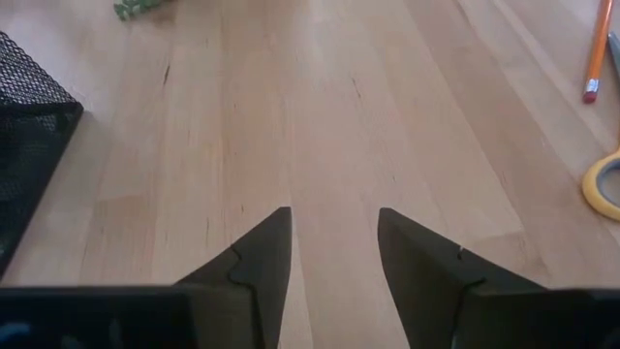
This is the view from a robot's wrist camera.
Would the hand remain short of the yellow-handled scissors following a 10 centimetres forward move along its axis? no
How far is the yellow-handled scissors laterally from where the fingertips are? [centimeters] right by 16.7 centimetres
how far forward must the claw go to be level with the orange pencil
[centimeters] about 14.7 centimetres
Which way is the orange pencil from the fingertips, left or right, and how far? [centimeters] right by 20.1 centimetres
you need to point at the orange pencil - up or down in your camera picture? up
